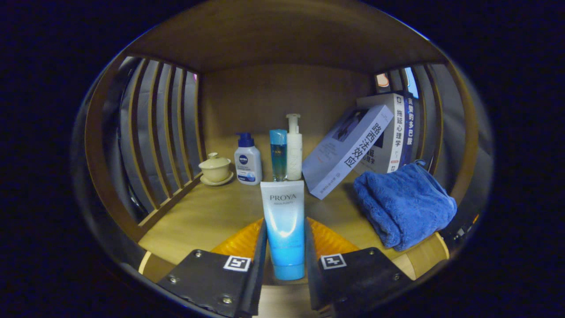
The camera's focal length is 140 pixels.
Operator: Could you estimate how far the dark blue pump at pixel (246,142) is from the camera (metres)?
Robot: 0.306 meters
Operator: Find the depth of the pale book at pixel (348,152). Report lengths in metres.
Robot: 0.238 meters
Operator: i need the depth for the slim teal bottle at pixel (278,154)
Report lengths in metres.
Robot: 0.329 meters
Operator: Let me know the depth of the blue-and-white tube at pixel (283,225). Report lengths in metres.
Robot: 0.122 meters
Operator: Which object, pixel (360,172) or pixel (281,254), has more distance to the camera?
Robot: Pixel (360,172)
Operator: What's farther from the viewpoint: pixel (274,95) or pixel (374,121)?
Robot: Pixel (274,95)
